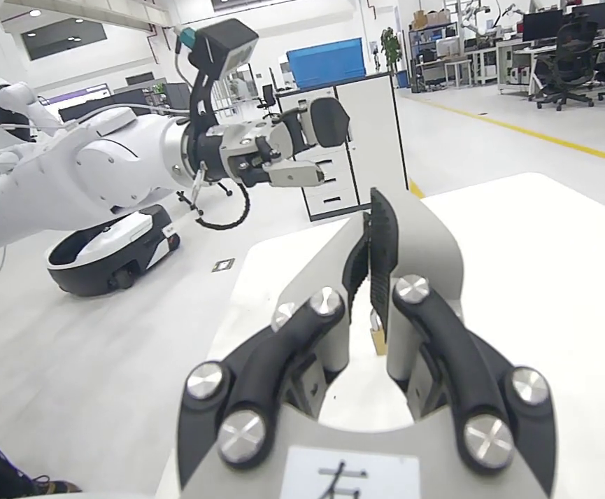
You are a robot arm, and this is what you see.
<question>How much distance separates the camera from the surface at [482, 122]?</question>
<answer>145.1in</answer>
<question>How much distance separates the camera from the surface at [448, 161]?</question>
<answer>112.6in</answer>
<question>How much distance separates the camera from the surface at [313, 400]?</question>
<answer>3.5in</answer>
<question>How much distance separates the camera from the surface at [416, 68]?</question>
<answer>213.4in</answer>
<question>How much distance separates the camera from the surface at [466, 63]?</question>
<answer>200.5in</answer>
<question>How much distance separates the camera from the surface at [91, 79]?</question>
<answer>240.5in</answer>
